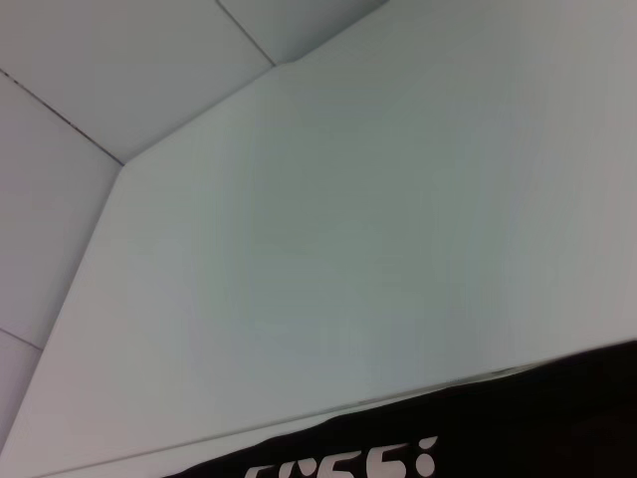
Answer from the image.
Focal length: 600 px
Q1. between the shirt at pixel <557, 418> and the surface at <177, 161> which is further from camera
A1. the surface at <177, 161>

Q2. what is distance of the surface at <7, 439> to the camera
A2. Approximately 81.1 cm.

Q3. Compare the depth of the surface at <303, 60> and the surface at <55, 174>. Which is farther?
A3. The surface at <55, 174> is further.

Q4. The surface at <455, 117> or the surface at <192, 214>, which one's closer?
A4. the surface at <455, 117>

